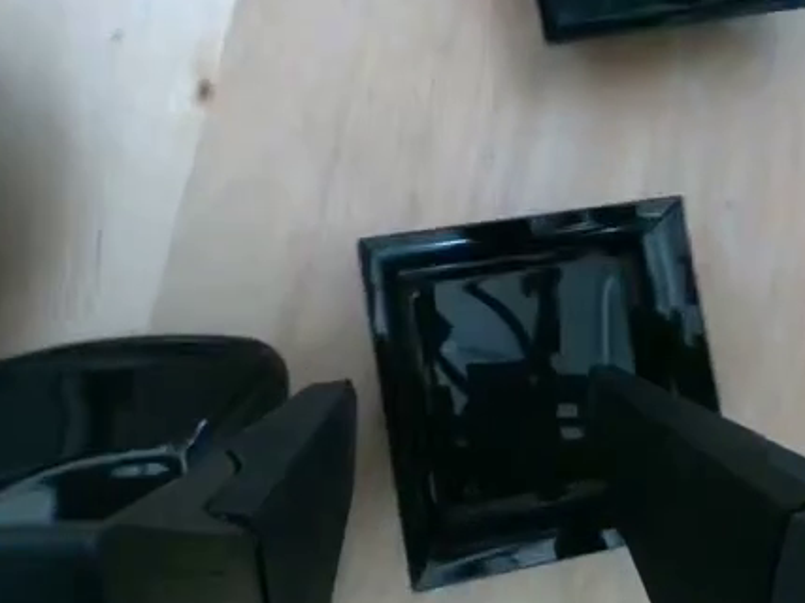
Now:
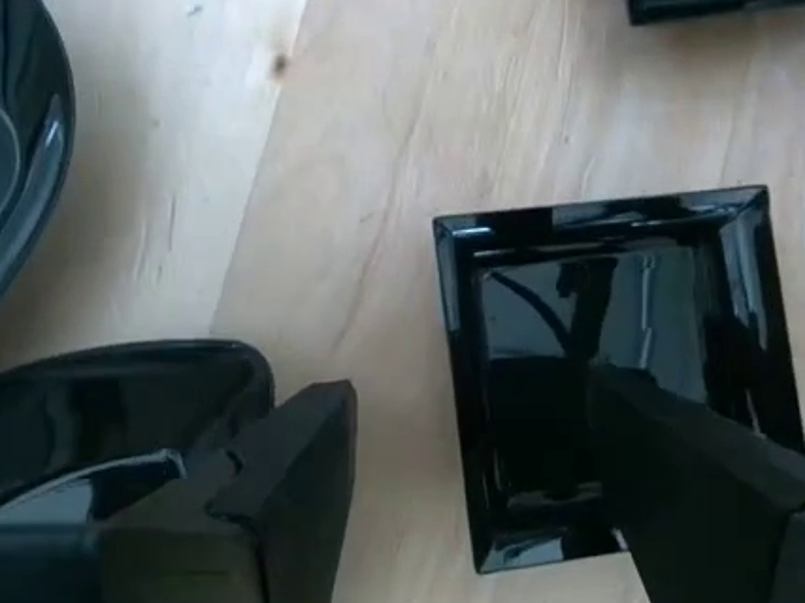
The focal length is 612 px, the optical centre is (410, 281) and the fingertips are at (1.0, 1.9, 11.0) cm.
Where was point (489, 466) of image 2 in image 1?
[424, 478]
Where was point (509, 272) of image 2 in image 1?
[436, 287]
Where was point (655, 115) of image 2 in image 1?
[576, 129]
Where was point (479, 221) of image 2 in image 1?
[403, 240]
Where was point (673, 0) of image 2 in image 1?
[592, 18]
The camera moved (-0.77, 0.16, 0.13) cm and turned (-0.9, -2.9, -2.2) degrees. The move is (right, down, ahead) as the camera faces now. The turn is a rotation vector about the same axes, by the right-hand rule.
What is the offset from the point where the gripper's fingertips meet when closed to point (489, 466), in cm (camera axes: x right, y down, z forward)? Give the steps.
Same point in image 1: (424, 478)
Lens distortion: small
Corrected for the turn = (424, 478) rotated by (0.9, 2.9, 2.2) degrees = (448, 469)
Shift in x = 448 − 489 = -41 px
Pixels from centre = 448 − 410 = 38 px
Depth = (focal length × move right − pixels from centre × move ahead) ÷ shift = (612 × (-0.77) − 38 × 0.13) ÷ (-41) = (-471.24 − 4.94) ÷ (-41) = -476.18 ÷ (-41) = 11.6 cm
Right of the camera = (x − centre x) × depth ÷ focal length = (489 − 410) × 11.6 ÷ 612 = 1.5 cm
Down from the camera = (y − centre y) × depth ÷ focal length = (466 − 281) × 11.6 ÷ 612 = 3.5 cm
From the fingertips = (right, down, depth) − fingertips = (1.5, 3.5, 11.6) − (1.0, 1.9, 11.0) = (0.5, 1.6, 0.6) cm
Between the fingers? maybe
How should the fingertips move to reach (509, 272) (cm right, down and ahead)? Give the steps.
Same point in image 1: (436, 287)
Lens distortion: small
Corrected for the turn = (436, 287) rotated by (0.9, 2.9, 2.2) degrees = (467, 279)
Shift in x = 467 − 509 = -42 px
Pixels from centre = 467 − 410 = 57 px
Depth = (focal length × move right − pixels from centre × move ahead) ÷ shift = (612 × (-0.77) − 57 × 0.13) ÷ (-42) = (-471.24 − 7.41) ÷ (-42) = -478.65 ÷ (-42) = 11.4 cm
Right of the camera = (x − centre x) × depth ÷ focal length = (509 − 410) × 11.4 ÷ 612 = 1.8 cm
Down from the camera = (y − centre y) × depth ÷ focal length = (272 − 281) × 11.4 ÷ 612 = -0.2 cm
From the fingertips = (right, down, depth) − fingertips = (1.8, -0.2, 11.4) − (1.0, 1.9, 11.0) = (0.8, -2.1, 0.4) cm
Between the fingers? no
